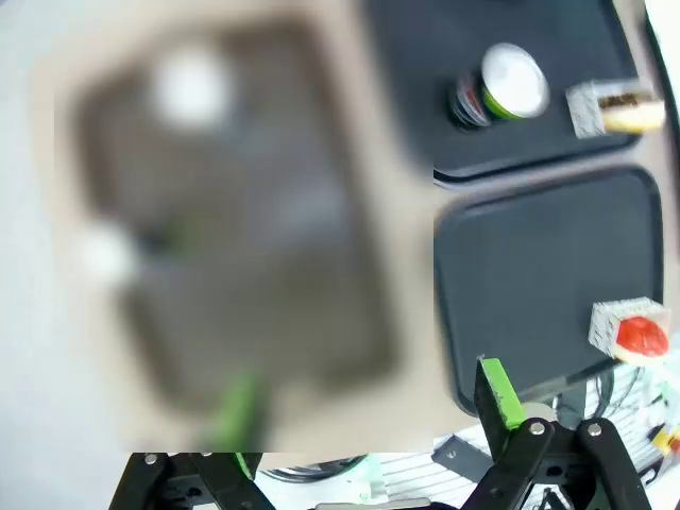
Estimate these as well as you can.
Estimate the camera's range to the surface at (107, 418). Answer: Around 406 mm.
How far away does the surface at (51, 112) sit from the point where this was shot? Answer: The camera is 318 mm from the surface at (51, 112).
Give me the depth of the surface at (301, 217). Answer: 370 mm from the camera.
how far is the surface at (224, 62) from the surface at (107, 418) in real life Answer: roughly 439 mm
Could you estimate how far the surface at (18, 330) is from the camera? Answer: Roughly 379 mm from the viewpoint.
